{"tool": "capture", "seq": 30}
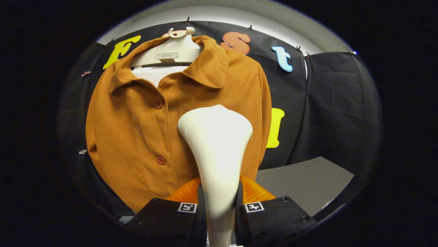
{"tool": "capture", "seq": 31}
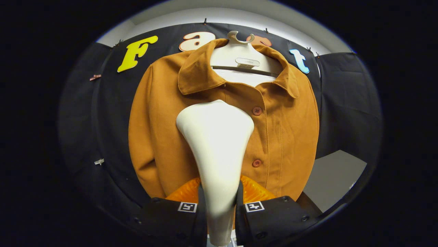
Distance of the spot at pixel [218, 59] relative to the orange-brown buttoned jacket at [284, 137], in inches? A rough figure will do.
8

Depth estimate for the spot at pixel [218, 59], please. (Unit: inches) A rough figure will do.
7

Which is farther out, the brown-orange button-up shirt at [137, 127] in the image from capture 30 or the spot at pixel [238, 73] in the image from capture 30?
spot at pixel [238, 73] in the image from capture 30

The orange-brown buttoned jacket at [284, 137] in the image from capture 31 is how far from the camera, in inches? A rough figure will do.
7

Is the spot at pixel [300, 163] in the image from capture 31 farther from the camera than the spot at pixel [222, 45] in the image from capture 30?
no

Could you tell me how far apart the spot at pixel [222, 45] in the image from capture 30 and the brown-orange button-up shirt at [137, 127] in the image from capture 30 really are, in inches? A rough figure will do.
26

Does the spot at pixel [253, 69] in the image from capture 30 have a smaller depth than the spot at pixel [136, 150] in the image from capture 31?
no

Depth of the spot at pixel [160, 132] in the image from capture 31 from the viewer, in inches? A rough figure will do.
6

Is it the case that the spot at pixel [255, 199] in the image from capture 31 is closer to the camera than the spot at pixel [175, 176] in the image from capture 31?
yes

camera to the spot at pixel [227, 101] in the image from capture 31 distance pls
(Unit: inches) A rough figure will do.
6

